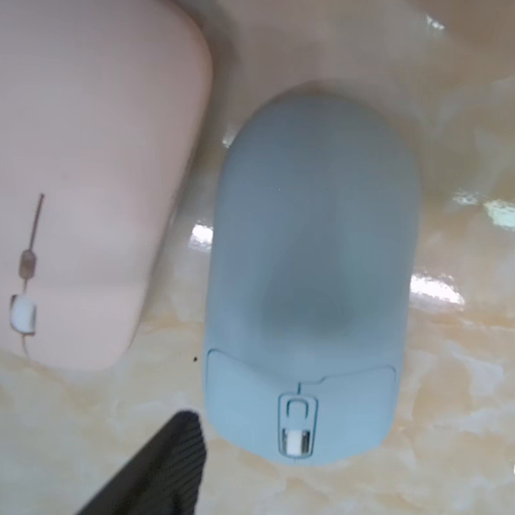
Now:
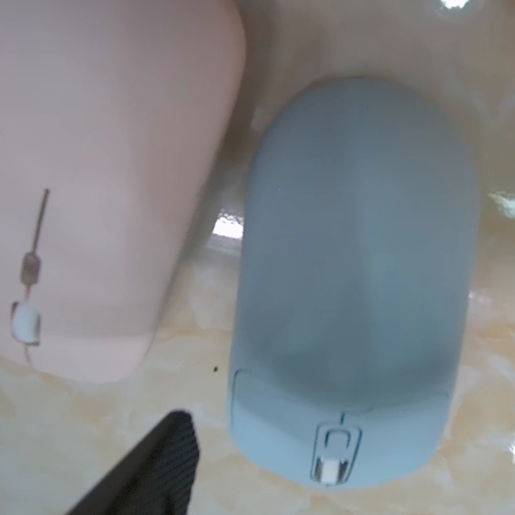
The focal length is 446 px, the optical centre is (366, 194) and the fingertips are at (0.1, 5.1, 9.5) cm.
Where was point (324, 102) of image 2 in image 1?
[283, 114]
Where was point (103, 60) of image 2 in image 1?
[90, 83]
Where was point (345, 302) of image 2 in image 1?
[304, 287]
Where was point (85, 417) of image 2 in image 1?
[77, 408]
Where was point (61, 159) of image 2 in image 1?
[55, 166]
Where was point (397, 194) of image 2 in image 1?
[343, 192]
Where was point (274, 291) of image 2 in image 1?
[242, 279]
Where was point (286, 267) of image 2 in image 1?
[250, 258]
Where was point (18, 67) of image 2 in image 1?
[19, 90]
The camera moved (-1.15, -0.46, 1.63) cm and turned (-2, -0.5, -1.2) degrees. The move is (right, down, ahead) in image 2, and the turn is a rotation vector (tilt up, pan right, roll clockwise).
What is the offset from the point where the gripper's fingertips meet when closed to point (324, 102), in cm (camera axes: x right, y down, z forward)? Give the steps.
Match in image 1: (283, 114)
Lens distortion: small
With the camera's turn undone = (283, 114) rotated by (2, 0.5, 1.2) degrees = (288, 96)
Disparity in x = 288 - 324 = -36 px
Pixels from centre = 288 - 366 = -78 px
Depth = (focal length × move right - pixels from centre × move ahead) / disparity = (446 × (-1.15) - (-78) × 1.63) / (-36) = (-512.9 - (-127.14)) / (-36) = -385.76 / (-36) = 10.7 cm
Right of the camera = (x - centre x) × depth / focal length = (324 - 366) × 10.7 / 446 = -1.0 cm
Down from the camera = (y - centre y) × depth / focal length = (102 - 194) × 10.7 / 446 = -2.2 cm
From the fingertips = (right, down, depth) - fingertips = (-1.0, -2.2, 10.7) - (0.1, 5.1, 9.5) = (-1.1, -7.3, 1.2) cm
Between the fingers? no
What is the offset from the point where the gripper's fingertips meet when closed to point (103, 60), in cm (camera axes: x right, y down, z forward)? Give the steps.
Match in image 1: (90, 83)
Lens distortion: small
With the camera's turn undone = (90, 83) rotated by (2, 0.5, 1.2) degrees = (95, 61)
Disparity in x = 95 - 103 = -8 px, too small to triangulate
Estimated depth ≈ 8.6 cm
Right of the camera ≈ -5.1 cm
Down from the camera ≈ -2.4 cm
From the fingertips = (right, down, depth) - fingertips = (-5.1, -2.4, 8.6) - (0.1, 5.1, 9.5) = (-5.2, -7.5, -0.9) cm
Between the fingers? no
